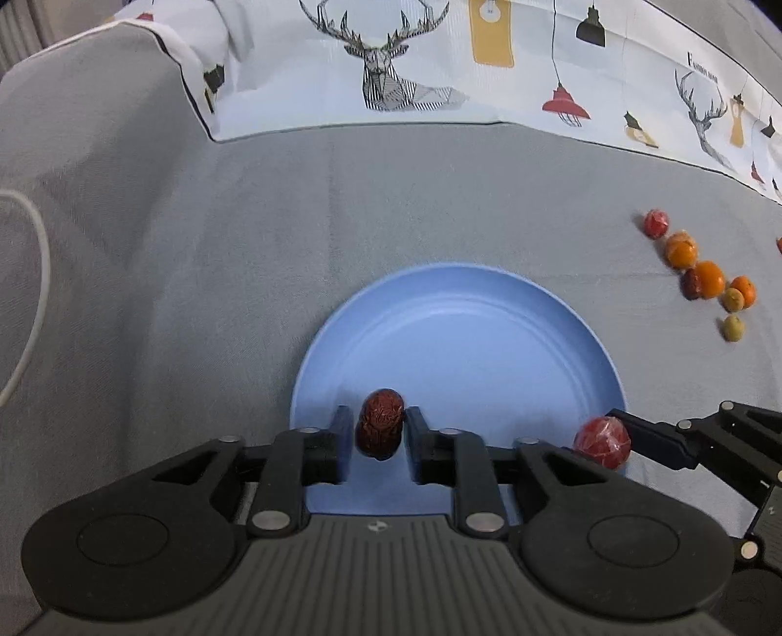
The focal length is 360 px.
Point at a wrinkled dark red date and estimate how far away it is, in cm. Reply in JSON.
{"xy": [380, 424], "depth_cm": 13.7}
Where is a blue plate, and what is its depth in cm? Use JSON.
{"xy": [465, 318], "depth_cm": 22.5}
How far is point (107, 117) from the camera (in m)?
0.157
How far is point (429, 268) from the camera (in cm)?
22.1
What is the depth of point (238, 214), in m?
0.274
